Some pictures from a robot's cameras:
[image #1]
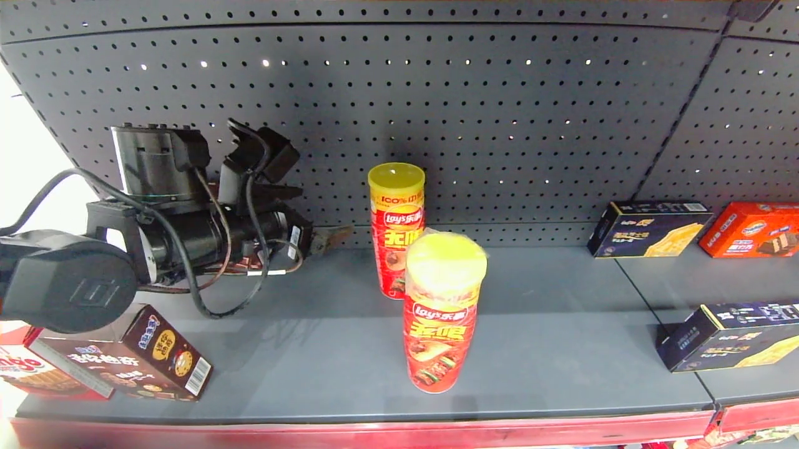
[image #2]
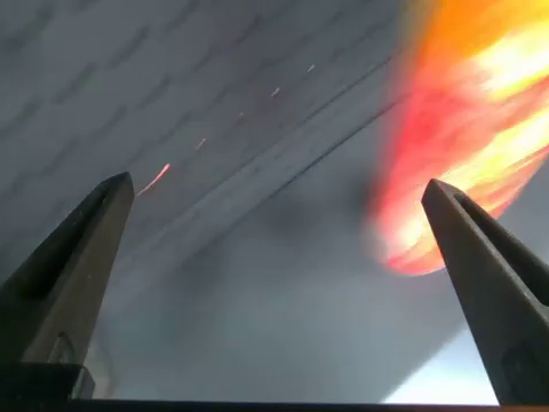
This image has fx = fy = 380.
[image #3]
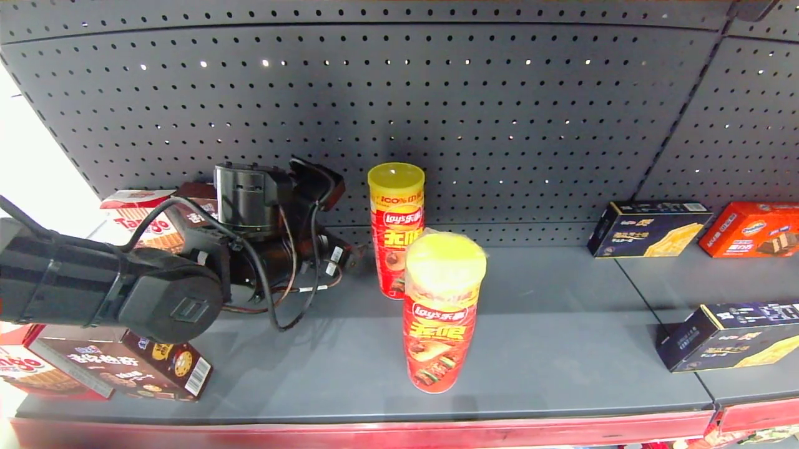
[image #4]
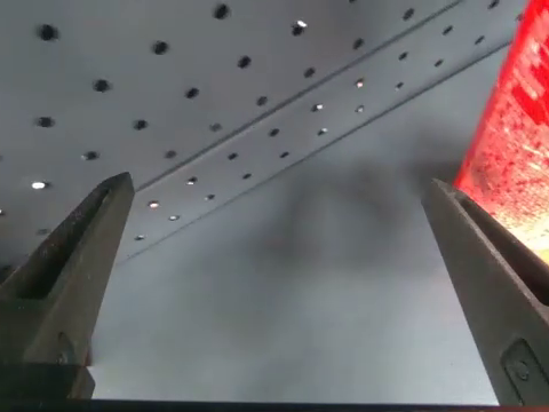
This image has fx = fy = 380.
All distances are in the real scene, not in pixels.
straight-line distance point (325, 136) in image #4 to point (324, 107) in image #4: 2.3 cm
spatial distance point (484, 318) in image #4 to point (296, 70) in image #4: 11.5 cm
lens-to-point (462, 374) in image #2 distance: 22.4 cm
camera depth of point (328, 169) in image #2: 28.8 cm
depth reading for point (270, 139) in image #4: 19.0 cm
